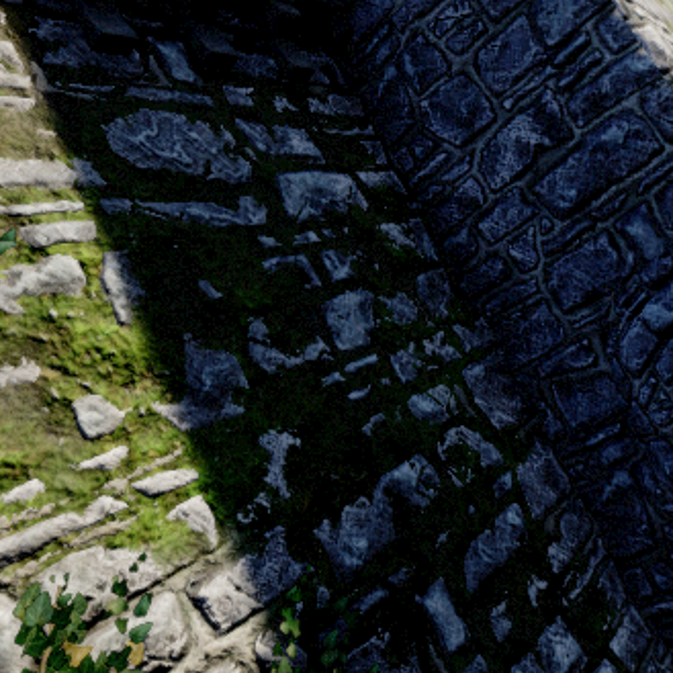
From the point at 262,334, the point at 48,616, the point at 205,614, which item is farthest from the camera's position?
the point at 262,334

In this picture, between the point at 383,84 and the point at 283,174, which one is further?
the point at 383,84

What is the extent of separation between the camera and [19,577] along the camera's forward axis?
3.63 metres

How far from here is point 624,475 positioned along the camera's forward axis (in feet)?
20.5

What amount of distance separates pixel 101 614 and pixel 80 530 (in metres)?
0.42

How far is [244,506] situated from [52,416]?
1235 millimetres

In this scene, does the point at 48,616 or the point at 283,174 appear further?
the point at 283,174

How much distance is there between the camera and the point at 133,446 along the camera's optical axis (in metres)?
4.20

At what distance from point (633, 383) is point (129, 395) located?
427 centimetres

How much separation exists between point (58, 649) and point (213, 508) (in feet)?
3.83

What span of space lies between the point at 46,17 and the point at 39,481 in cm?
351

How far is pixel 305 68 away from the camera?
6.66 meters

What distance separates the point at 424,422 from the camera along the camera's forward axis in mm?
5723

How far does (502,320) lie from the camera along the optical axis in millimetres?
6814

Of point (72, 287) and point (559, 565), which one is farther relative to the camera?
point (559, 565)

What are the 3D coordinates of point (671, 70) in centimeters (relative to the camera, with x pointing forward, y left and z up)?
(529, -307, 243)

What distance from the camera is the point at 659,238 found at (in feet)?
18.0

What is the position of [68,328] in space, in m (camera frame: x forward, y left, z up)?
(4.26, 1.53, 0.10)

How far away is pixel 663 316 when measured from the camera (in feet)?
17.8

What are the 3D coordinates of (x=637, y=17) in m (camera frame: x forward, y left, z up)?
(5.41, -2.82, 3.00)

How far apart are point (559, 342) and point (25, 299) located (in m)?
4.60

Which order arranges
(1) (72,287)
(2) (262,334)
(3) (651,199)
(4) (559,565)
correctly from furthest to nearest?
(4) (559,565), (3) (651,199), (2) (262,334), (1) (72,287)

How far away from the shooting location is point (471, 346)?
260 inches
